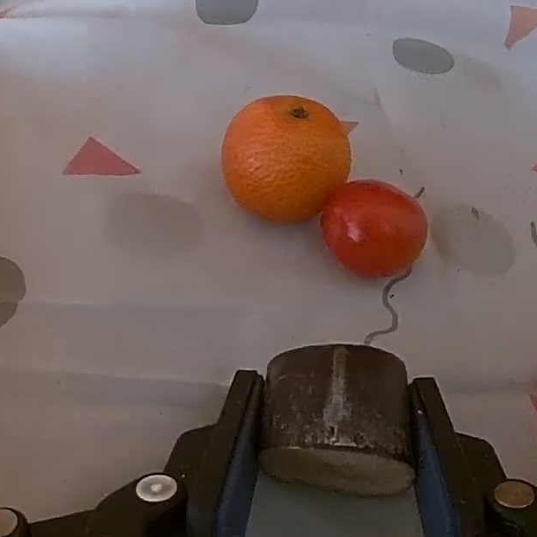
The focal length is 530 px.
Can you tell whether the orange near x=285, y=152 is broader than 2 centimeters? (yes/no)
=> Yes
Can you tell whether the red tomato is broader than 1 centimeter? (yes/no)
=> Yes
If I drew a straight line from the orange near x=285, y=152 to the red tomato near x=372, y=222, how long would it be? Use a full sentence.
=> Taking depth into account, the orange near x=285, y=152 and the red tomato near x=372, y=222 are 3.0 centimeters apart.
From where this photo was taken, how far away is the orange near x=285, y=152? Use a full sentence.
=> From the lens, the orange near x=285, y=152 is about 14.4 centimeters away.
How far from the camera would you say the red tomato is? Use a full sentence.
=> Relative to the camera, the red tomato sits at a depth of 14.3 centimeters.
